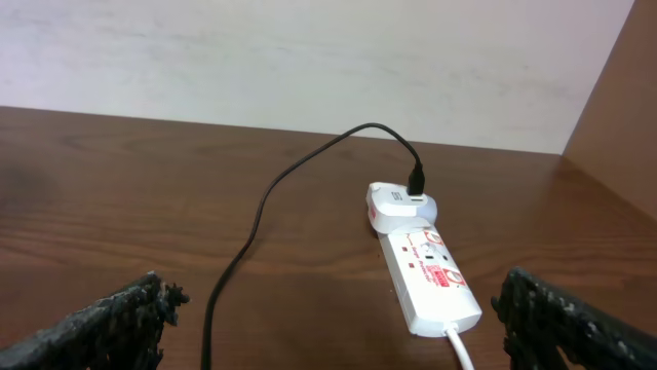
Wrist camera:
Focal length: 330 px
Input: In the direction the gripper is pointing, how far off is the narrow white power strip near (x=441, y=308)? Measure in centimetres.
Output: 13.8 cm
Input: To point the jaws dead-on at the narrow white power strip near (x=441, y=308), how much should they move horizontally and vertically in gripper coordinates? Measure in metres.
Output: right by 0.096 m, then down by 0.139 m
